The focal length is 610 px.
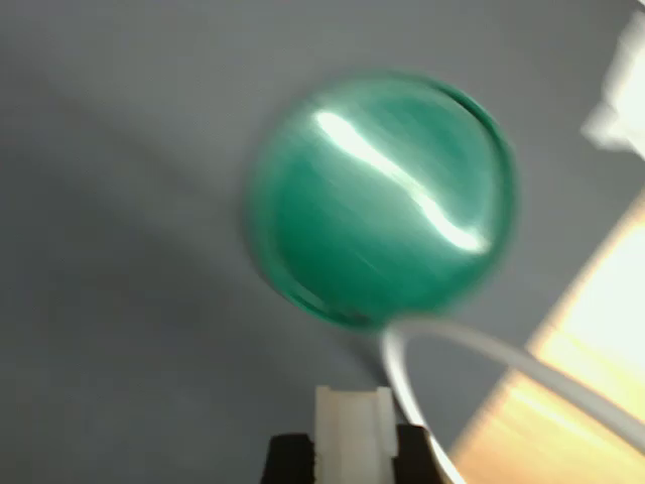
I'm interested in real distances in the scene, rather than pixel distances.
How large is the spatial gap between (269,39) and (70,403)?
0.450 ft

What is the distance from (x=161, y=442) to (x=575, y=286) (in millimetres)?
157

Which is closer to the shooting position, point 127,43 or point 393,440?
point 393,440

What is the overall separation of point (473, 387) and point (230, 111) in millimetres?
131

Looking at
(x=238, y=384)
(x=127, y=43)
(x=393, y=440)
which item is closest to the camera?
(x=393, y=440)

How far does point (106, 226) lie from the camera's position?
199mm

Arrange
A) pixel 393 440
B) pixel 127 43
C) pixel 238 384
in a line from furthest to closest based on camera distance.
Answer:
pixel 238 384 > pixel 127 43 > pixel 393 440

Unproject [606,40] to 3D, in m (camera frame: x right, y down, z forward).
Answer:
(0.095, -0.068, 0.207)

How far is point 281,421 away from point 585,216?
0.426ft

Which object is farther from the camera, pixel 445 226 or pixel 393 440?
pixel 445 226

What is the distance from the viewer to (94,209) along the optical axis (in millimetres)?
197

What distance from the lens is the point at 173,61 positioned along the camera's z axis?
7.55 inches

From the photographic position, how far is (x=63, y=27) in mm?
186

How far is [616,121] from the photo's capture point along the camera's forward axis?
0.213 m

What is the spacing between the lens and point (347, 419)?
0.295ft

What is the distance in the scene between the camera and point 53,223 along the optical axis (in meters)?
0.196

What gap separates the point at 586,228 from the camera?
219 mm

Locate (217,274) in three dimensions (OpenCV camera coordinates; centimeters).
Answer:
(-3.6, 1.1, 20.6)

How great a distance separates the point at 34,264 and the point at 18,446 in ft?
0.208

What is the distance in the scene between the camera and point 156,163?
19.7cm

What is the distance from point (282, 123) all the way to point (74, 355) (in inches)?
4.07

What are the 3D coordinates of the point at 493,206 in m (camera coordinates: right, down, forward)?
(0.058, -0.013, 0.210)
